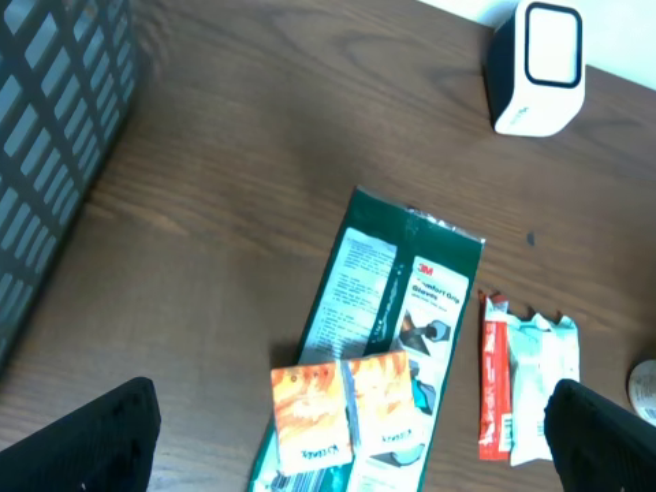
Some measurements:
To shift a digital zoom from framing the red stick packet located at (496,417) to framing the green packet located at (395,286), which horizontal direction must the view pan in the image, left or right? left
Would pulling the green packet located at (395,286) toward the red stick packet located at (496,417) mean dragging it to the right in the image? yes
